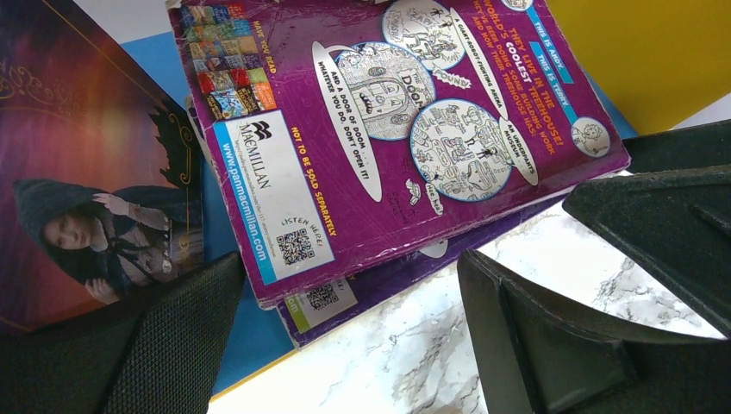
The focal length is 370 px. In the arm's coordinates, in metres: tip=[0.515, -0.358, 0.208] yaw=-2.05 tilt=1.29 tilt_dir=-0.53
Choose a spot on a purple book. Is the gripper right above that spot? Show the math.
Purple book: pixel (404, 116)
Spot straight below the gripper: (350, 258)
Offset right in the image ≈ 0.022 m
Offset up in the image ≈ 0.064 m
Image right, in the arm's axes = (cos(yaw), sin(yaw)) = (cos(-2.05), sin(-2.05)) = (-0.461, -0.887)
Image up, in the arm's axes = (-sin(yaw), cos(yaw)) = (0.887, -0.461)
Move = offset right × image right + offset up × image up = 0.022 × (-0.461, -0.887) + 0.064 × (0.887, -0.461) = (0.047, -0.049) m
Goal = tip + move = (0.515, -0.358) + (0.047, -0.049) = (0.562, -0.407) m
Distance to move = √(0.047² + (-0.049)²) = 0.068 m
Lined up (within 0.02 m)? 0.068 ≥ 0.02, so no
